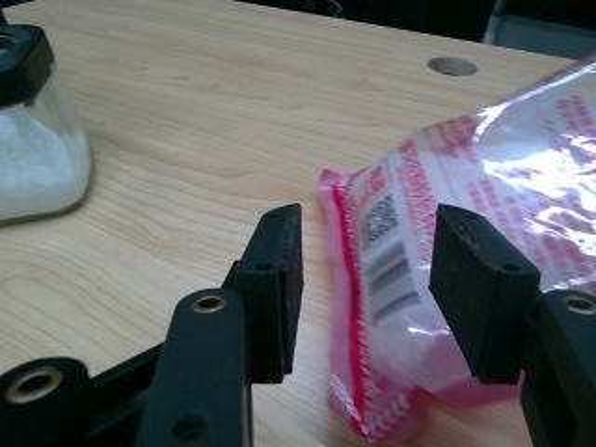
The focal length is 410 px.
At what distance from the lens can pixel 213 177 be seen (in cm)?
26.3

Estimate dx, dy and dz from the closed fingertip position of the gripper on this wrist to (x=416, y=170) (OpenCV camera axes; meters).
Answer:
(0.031, -0.029, 0.055)

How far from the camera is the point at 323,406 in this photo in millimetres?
151

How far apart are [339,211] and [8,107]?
0.526ft

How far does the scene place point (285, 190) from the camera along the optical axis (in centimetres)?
25.0

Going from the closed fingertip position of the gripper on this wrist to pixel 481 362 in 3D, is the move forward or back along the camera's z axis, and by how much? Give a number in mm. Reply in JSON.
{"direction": "back", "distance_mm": 36}

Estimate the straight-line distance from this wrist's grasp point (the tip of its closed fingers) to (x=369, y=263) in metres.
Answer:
0.049

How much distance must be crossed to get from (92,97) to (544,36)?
1505 millimetres

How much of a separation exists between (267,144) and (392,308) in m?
0.182

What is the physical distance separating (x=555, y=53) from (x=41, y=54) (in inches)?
62.57

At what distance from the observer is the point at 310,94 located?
0.350 meters

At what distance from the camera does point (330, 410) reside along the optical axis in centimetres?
15.0

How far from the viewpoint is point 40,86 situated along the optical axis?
205 mm

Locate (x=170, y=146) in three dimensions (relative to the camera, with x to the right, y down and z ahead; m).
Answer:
(-0.088, -0.054, 0.292)

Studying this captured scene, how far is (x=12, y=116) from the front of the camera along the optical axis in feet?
0.713

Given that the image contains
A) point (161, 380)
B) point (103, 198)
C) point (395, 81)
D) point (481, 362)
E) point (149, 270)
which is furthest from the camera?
point (395, 81)

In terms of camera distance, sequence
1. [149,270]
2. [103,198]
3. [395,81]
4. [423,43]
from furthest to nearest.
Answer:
1. [423,43]
2. [395,81]
3. [103,198]
4. [149,270]

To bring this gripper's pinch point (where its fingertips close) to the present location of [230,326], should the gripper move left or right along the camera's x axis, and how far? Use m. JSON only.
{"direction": "left", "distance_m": 0.030}

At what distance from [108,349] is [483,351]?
0.505ft

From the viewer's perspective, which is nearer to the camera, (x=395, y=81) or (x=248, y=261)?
(x=248, y=261)

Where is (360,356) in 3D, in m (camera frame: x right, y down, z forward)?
(0.022, 0.047, 0.142)

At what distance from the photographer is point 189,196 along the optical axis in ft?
0.816

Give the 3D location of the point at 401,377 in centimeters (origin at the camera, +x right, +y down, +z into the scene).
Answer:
(3.4, 5.0, 12.8)

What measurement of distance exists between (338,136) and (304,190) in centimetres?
6.8

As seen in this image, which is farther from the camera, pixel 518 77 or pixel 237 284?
pixel 518 77

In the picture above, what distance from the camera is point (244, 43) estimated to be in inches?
17.46

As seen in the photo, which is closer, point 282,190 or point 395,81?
point 282,190
